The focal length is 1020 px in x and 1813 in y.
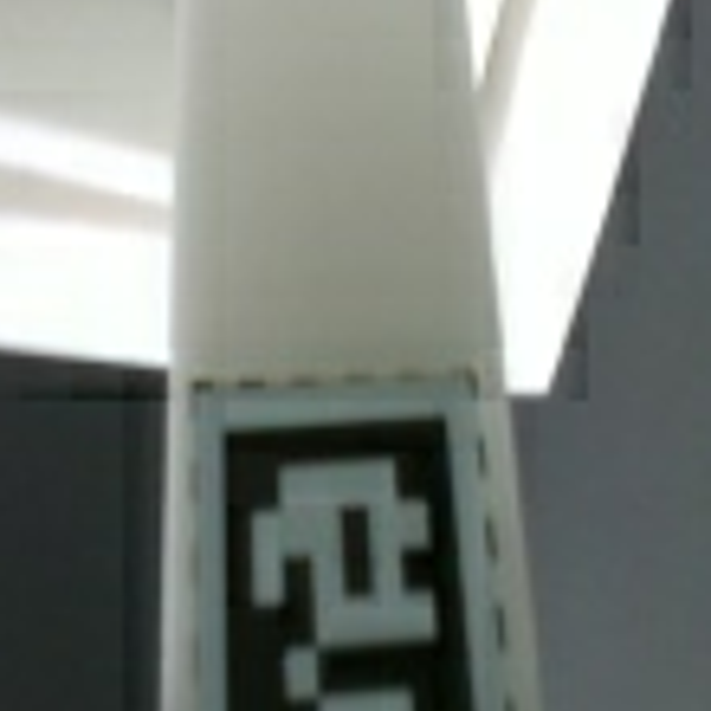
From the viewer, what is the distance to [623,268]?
0.247 m

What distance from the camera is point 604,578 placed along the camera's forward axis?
0.298 meters

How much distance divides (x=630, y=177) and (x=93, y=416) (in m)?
0.131

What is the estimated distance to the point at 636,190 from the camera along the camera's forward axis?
23.7 cm

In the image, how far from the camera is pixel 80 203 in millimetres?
185

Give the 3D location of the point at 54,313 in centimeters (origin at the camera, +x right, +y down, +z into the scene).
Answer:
(-5.8, -0.5, 19.3)

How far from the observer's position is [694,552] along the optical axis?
297mm

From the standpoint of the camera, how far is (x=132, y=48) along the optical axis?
19.0cm

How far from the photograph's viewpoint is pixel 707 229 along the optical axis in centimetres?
24.4

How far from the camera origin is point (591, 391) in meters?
0.264

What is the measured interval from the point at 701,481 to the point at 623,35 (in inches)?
4.84

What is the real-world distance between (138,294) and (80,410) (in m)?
0.063

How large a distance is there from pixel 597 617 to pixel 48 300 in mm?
180

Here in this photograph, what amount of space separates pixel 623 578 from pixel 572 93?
0.135 metres

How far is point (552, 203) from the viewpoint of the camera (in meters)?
0.197

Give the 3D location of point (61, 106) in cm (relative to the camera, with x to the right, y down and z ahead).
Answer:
(-5.2, -2.5, 18.0)

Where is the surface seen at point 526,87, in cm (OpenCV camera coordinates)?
(3.0, -2.7, 18.7)
